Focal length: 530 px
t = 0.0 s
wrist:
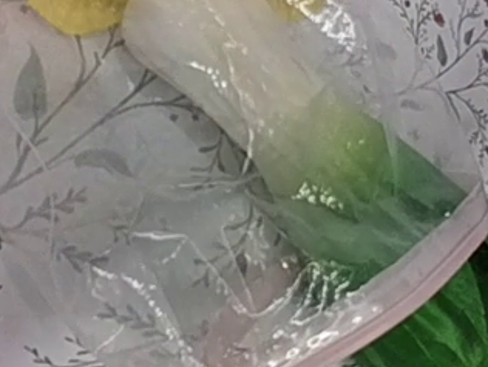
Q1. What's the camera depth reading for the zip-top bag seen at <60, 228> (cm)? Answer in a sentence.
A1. Relative to the camera, the zip-top bag seen at <60, 228> sits at a depth of 20.1 cm.

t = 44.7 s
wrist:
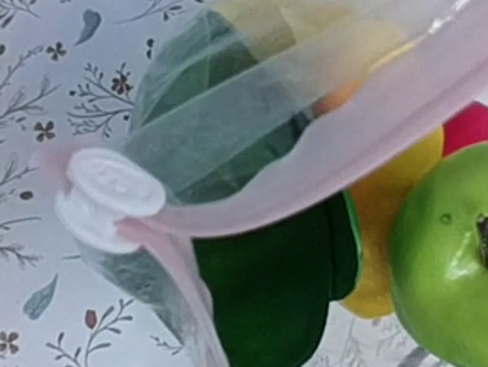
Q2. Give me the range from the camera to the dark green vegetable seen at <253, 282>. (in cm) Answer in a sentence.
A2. The dark green vegetable seen at <253, 282> sits 15.1 cm from the camera.

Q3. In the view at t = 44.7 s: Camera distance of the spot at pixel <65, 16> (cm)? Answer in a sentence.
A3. As far as I can tell, the spot at pixel <65, 16> is 33.1 cm from the camera.

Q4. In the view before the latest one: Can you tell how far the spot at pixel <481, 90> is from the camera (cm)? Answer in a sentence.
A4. The spot at pixel <481, 90> appears at a camera distance of 35.4 cm.

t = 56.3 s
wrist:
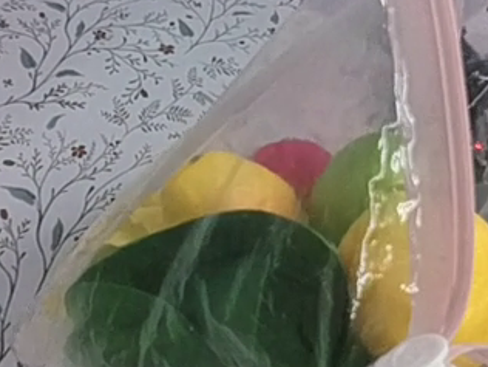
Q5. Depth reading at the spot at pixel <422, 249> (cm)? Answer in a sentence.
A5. The range from the camera to the spot at pixel <422, 249> is 10.8 cm.

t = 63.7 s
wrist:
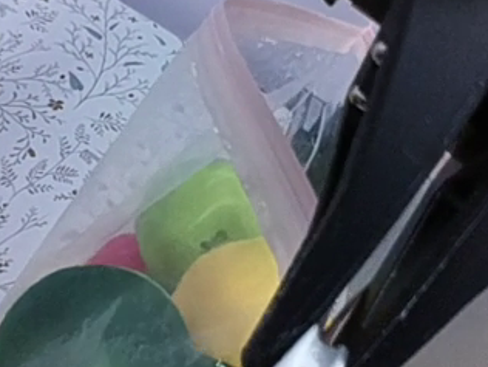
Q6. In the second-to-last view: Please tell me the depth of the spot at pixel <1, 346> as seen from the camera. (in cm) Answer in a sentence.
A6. The scene depth at the spot at pixel <1, 346> is 31.9 cm.

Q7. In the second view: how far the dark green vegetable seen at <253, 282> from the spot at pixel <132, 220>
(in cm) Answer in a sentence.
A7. The straight-line distance between the dark green vegetable seen at <253, 282> and the spot at pixel <132, 220> is 7.9 cm.

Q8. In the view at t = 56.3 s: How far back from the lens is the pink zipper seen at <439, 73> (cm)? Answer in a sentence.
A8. The pink zipper seen at <439, 73> appears at a camera distance of 11.2 cm.

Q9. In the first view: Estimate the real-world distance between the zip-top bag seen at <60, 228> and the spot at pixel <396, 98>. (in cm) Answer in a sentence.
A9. The distance from the zip-top bag seen at <60, 228> to the spot at pixel <396, 98> is 20.6 cm.

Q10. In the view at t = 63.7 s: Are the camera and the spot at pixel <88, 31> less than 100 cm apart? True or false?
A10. true

